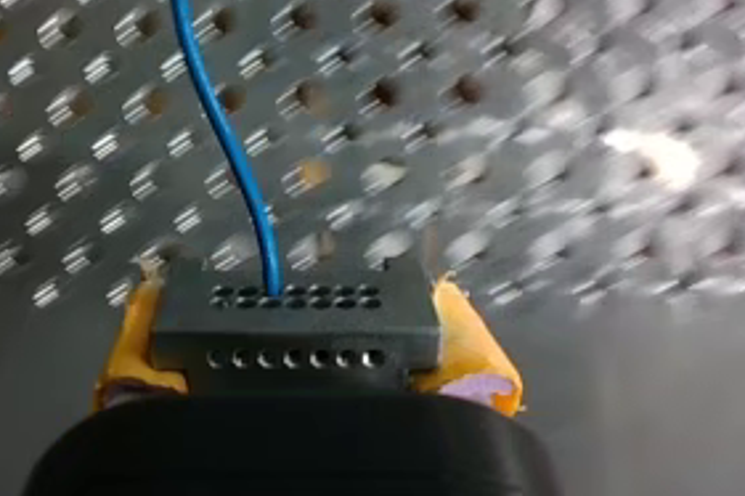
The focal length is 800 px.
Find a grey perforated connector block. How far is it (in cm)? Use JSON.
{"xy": [335, 338], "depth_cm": 10.9}
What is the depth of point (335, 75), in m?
0.199
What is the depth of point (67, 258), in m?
0.211
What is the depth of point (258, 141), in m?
0.202
